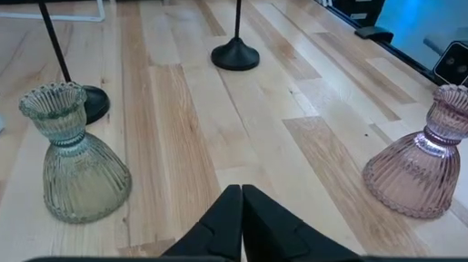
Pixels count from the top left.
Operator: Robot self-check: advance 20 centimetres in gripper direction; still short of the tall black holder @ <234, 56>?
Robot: Yes.
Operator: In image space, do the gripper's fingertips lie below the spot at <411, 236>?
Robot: No.
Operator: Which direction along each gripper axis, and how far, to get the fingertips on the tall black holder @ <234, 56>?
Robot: Right: 1.4 centimetres / up: 3.7 centimetres / forward: 31.6 centimetres.
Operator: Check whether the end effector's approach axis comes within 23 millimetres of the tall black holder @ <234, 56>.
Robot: No.
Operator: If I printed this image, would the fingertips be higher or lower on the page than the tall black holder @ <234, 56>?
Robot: Lower.
